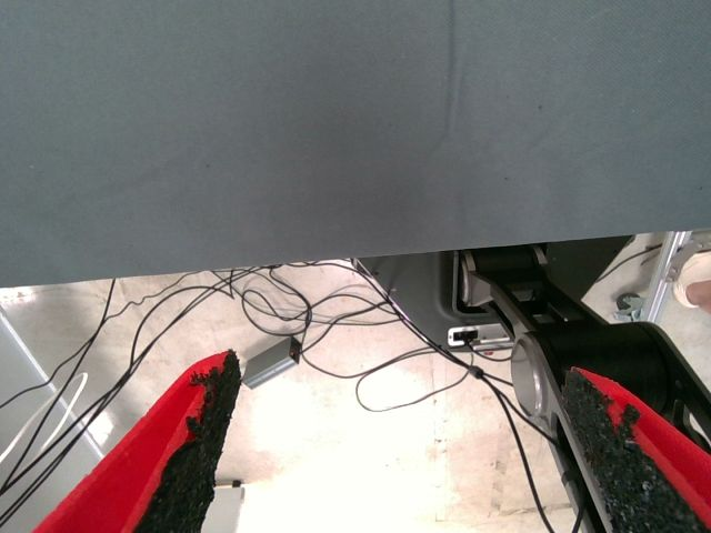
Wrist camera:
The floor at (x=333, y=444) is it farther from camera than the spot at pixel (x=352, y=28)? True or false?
true
